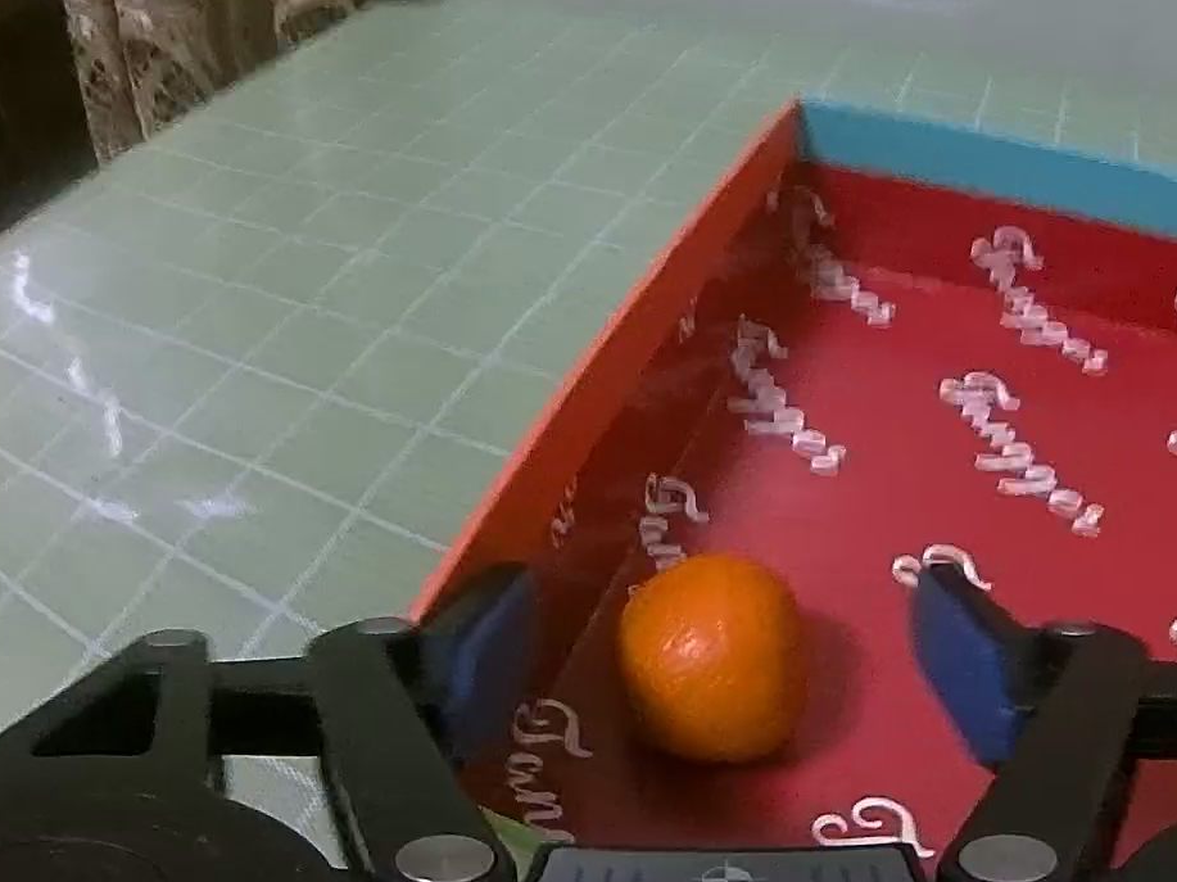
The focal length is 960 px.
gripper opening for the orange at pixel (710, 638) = 3 centimeters
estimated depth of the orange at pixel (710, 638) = 16 centimeters
